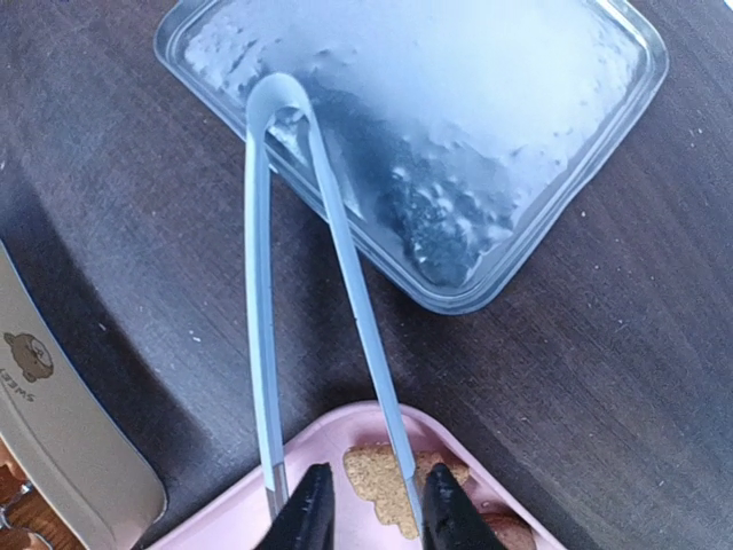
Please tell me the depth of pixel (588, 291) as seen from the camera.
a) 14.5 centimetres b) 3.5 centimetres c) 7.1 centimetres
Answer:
a
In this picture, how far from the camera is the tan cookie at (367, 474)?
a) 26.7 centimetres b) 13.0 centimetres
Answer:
b
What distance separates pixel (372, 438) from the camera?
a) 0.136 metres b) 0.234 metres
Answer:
a
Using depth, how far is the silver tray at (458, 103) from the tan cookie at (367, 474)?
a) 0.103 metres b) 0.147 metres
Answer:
b
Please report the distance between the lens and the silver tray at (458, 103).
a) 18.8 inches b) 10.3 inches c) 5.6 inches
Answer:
c
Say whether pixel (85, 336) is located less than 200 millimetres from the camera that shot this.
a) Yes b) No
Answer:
a
